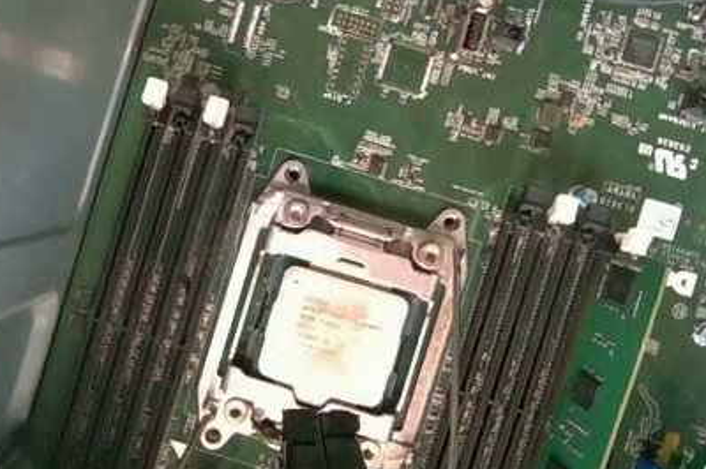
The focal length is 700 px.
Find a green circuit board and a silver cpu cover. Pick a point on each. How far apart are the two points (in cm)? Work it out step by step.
Green circuit board: at (412, 120), depth ≈ 23.7 cm
Silver cpu cover: at (341, 295), depth ≈ 23.0 cm
Offset in the image plane ≈ 6.3 cm
Depth offset = 23.7 − 23.0 = 0.7 cm
Straight-line distance = √(offset in the image plane² + depth offset²) = √(6.3² + 0.7²) = 6.3 cm
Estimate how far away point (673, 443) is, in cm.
22.4
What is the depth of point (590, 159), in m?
0.235
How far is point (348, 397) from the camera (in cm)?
23.0
